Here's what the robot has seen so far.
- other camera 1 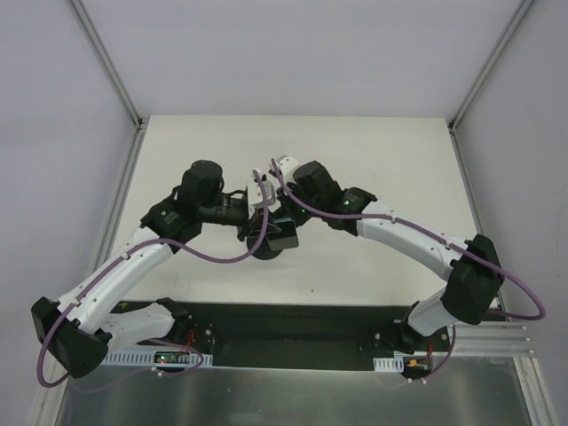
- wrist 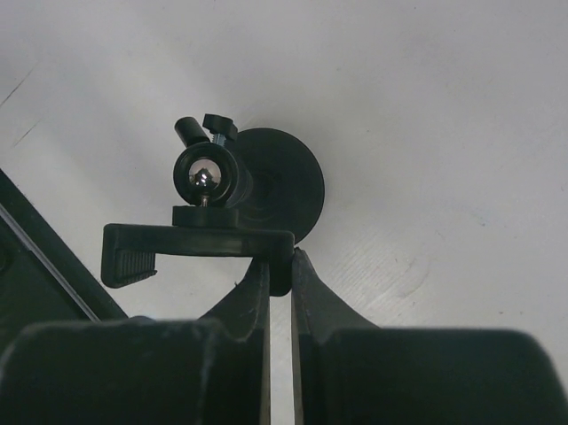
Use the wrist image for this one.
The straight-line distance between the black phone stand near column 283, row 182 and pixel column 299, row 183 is 15 mm.
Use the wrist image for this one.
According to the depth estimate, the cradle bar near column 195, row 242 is 136 mm from the camera.
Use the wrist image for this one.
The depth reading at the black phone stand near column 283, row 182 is 307 mm.
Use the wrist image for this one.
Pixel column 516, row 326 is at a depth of 295 mm.
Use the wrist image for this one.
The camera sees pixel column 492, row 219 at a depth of 296 mm.
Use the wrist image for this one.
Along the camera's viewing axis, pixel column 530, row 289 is 293 mm out.
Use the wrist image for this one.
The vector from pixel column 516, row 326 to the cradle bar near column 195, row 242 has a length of 295 mm.
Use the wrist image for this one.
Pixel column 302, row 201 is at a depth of 306 mm.
